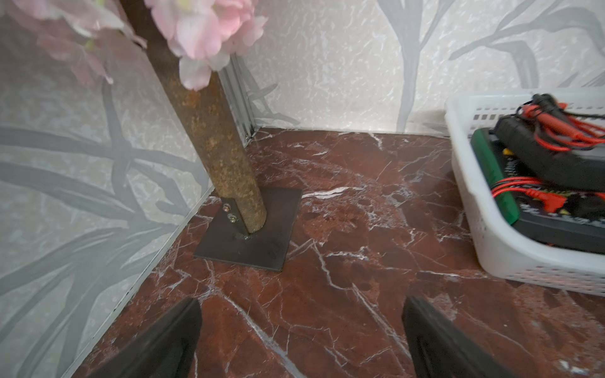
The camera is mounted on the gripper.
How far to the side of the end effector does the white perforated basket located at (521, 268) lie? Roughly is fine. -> right 21 cm
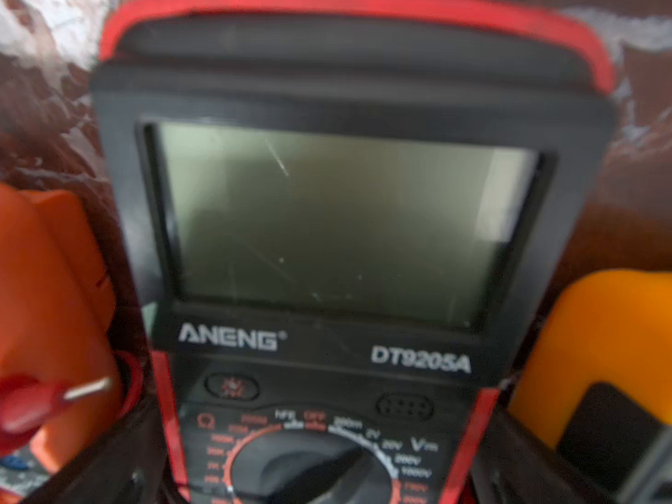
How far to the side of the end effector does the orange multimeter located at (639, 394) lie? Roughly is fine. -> right 6 cm
